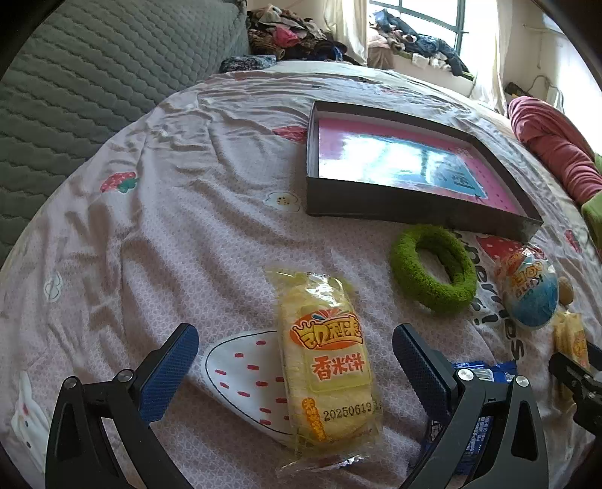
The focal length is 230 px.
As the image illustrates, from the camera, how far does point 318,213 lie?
190 millimetres

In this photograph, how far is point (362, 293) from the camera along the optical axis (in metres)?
0.141

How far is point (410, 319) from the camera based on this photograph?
0.128 meters

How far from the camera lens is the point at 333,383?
0.084 m

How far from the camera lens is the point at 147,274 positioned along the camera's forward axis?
0.138 metres

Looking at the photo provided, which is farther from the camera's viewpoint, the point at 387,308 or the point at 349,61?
the point at 349,61

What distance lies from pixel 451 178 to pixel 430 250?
0.146m

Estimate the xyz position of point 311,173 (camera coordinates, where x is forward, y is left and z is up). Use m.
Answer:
(0.202, -0.013, 0.077)

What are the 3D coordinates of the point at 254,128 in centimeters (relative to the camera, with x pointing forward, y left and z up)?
(29.3, 6.2, 18.6)

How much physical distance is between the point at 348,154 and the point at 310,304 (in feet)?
0.677

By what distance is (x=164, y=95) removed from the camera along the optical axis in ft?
1.663

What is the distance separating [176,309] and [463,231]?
253 mm

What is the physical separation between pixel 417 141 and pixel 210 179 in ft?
0.976

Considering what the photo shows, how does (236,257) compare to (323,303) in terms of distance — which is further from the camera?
(236,257)

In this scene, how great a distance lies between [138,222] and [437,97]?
35.80 inches

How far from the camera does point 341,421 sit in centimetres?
7.4

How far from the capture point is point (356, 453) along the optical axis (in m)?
0.079

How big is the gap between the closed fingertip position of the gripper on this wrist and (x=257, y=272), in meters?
0.040

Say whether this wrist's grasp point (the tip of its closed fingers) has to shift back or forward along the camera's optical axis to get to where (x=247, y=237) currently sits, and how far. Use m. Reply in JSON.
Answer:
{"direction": "forward", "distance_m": 0.037}

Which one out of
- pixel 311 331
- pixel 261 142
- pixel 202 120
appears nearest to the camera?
pixel 311 331

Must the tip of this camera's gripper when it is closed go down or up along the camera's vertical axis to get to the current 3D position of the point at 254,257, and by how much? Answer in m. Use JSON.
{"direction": "up", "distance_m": 0.035}

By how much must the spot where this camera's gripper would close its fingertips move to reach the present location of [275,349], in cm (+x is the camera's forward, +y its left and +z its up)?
(-1.4, 1.1, -1.3)

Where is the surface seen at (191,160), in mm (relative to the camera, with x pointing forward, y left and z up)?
(241, 127, 116)

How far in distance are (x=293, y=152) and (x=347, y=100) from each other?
0.796 feet

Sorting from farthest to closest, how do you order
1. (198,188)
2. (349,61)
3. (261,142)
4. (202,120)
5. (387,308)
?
1. (349,61)
2. (202,120)
3. (261,142)
4. (198,188)
5. (387,308)

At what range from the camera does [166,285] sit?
134 millimetres

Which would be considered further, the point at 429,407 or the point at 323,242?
the point at 323,242
